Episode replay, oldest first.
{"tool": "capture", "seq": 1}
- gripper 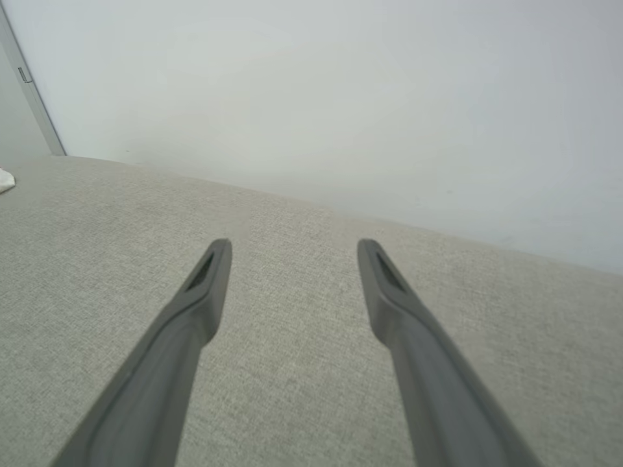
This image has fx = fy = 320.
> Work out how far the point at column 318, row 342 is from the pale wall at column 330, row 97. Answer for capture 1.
0.369 meters
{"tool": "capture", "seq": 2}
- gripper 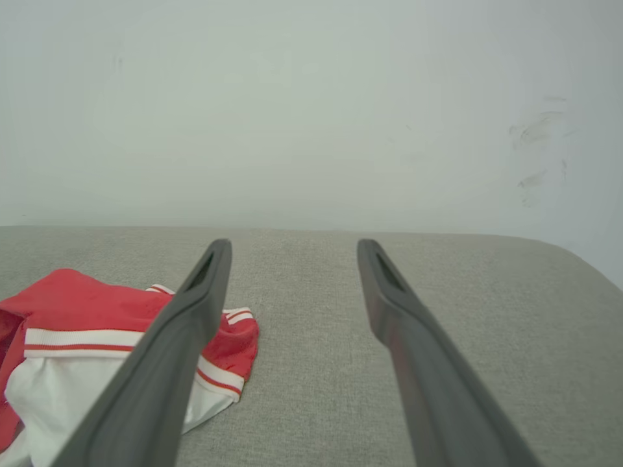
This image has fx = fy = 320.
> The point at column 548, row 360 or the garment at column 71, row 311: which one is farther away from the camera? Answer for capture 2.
The point at column 548, row 360
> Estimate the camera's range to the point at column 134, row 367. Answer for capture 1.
0.061 meters
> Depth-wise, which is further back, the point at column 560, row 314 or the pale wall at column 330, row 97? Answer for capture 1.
The pale wall at column 330, row 97
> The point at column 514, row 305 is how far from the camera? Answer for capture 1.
0.227 meters
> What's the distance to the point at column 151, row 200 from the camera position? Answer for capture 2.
0.673 meters
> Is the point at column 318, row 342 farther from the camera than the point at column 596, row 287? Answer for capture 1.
No
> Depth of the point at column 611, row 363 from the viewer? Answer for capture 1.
0.189 meters
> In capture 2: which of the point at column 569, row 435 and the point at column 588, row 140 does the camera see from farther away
The point at column 588, row 140
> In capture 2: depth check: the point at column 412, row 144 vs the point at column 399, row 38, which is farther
The point at column 412, row 144
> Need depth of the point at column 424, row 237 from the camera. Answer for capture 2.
0.477 meters
